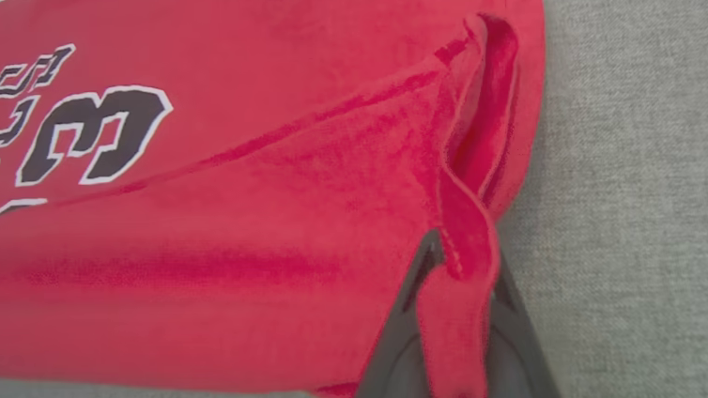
Question: Let me know the depth of point <206, 66>. Give it in mm. A rough figure will do.
Answer: Around 193 mm

Question: Need depth of point <515, 91> from the camera. Give it in mm. A rough figure will do.
Answer: Around 125 mm

Question: Work out how much farther point <19, 124> lies from the camera than point <332, 149> does. Give it in mm. A rough figure will do.
Answer: Around 89 mm

Question: What's the camera depth reading for point <577, 335>? Give it in mm. A rough figure will do.
Answer: Around 105 mm

Question: Distance from camera to point <522, 52>: does it exceed 250 mm?
Answer: No

Question: Say the depth of point <674, 184>. Give it in mm. A rough figure will do.
Answer: Around 106 mm

